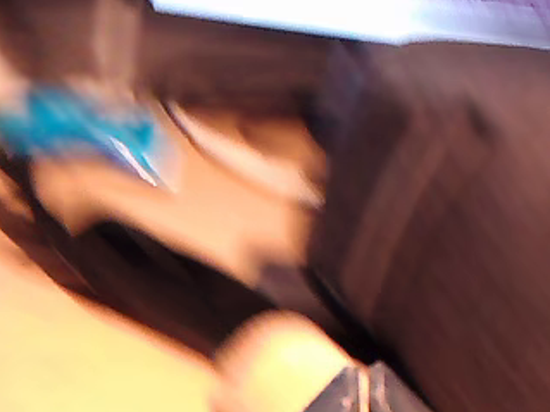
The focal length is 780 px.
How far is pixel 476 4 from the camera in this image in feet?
2.108

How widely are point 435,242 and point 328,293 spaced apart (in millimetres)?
104

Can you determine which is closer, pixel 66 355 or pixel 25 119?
pixel 66 355

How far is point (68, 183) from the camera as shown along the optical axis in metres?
0.568

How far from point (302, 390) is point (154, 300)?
14.0cm

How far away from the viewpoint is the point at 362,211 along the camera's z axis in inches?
15.97

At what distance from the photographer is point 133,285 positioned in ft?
1.478

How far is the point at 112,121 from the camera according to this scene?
61.0 centimetres

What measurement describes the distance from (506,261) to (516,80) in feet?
0.305

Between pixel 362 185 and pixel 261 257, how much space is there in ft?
0.468

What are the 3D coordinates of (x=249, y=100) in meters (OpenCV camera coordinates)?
(-0.024, -0.099, 0.739)

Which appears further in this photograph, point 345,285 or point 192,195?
point 192,195

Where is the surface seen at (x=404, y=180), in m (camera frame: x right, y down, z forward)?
(0.063, -0.013, 0.376)

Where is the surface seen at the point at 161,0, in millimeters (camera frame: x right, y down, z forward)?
(-83, -151, 586)

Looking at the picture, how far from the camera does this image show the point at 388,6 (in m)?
0.627

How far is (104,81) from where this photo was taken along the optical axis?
2.229 feet

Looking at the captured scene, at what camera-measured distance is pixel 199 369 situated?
419 millimetres

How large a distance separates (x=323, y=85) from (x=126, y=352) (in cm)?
40.1

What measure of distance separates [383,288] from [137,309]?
0.470 feet

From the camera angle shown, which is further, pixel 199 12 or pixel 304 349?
pixel 199 12

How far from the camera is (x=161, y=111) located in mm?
689
